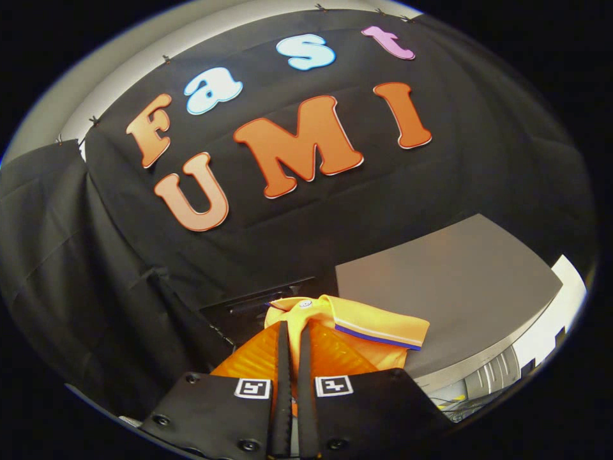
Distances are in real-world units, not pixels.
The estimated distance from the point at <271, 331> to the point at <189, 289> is 100.9 cm.
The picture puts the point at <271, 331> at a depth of 11.8 cm.
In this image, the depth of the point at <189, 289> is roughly 89.9 cm.
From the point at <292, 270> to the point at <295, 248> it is 12.9 cm.
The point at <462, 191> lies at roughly 72.6 cm from the camera.
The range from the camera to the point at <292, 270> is 88.8 cm.
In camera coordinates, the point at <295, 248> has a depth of 84.0 cm.
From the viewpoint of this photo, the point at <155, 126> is 59.1 cm away.
